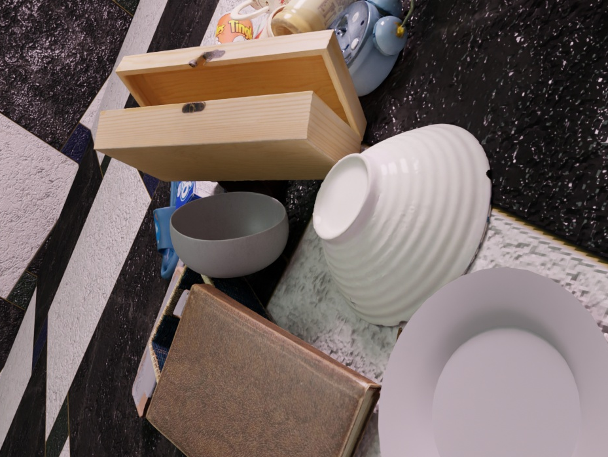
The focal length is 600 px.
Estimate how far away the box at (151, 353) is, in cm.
87.6
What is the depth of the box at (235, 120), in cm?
62.3
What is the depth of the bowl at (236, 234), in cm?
68.2
